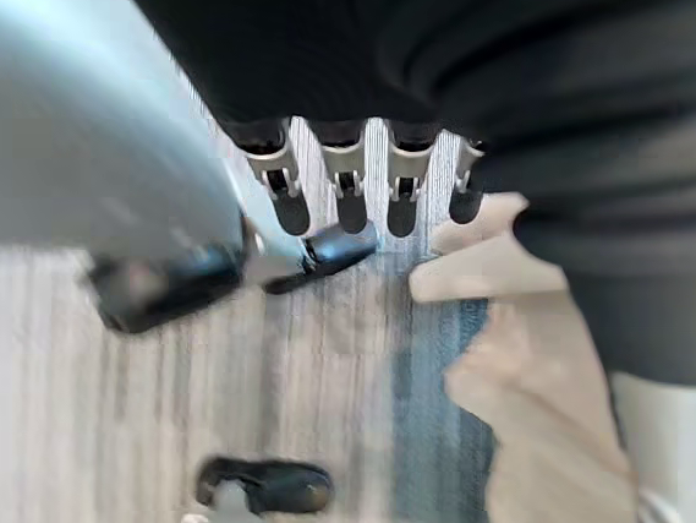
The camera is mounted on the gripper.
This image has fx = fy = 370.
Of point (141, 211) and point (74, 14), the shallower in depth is point (74, 14).
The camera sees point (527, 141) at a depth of 6.1 centimeters.
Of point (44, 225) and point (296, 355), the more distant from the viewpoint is point (296, 355).
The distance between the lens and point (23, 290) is 61.1 centimeters.
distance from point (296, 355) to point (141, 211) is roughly 47.6 centimeters
